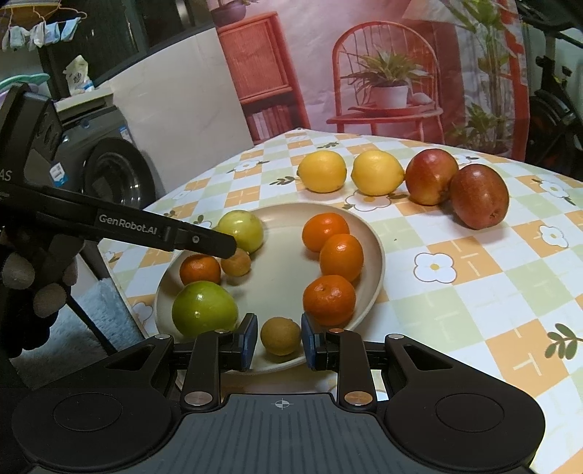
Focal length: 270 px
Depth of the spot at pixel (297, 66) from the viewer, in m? 0.738 metres
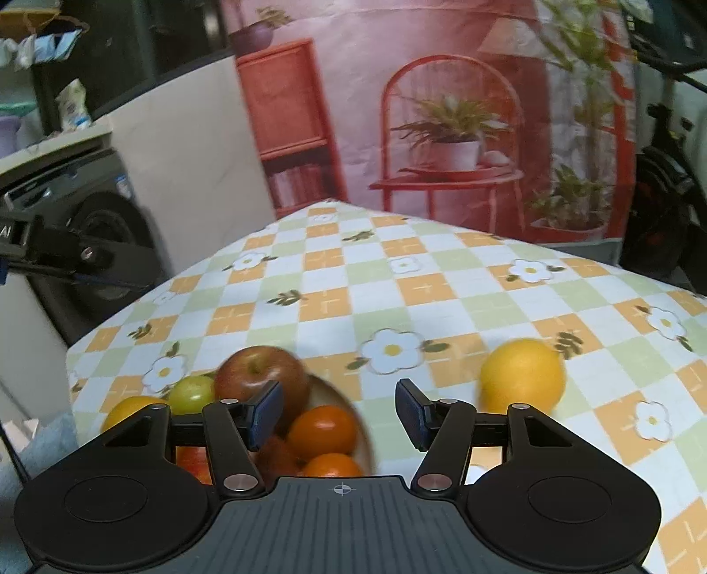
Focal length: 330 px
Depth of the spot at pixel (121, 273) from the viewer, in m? 0.130 metres
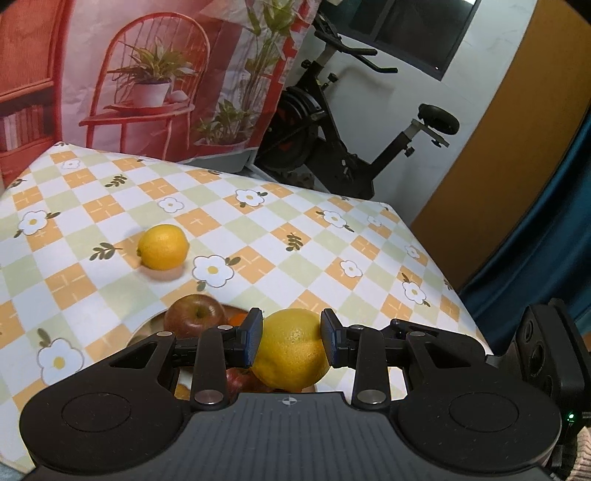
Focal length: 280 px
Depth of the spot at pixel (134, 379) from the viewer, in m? 0.061 metres
